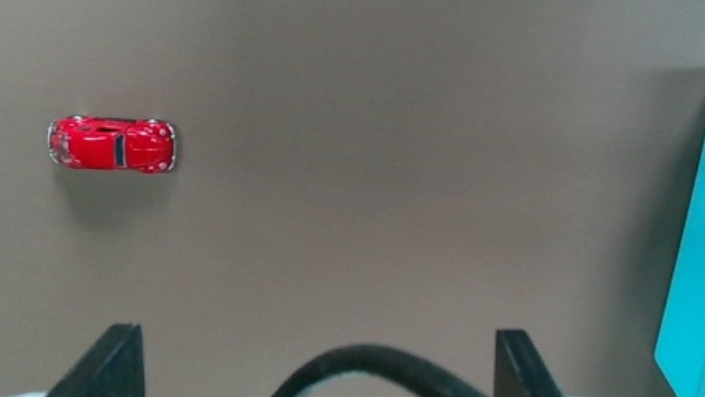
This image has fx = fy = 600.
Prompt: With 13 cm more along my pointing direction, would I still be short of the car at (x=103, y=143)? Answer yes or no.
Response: yes

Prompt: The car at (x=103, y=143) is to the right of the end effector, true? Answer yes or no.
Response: no

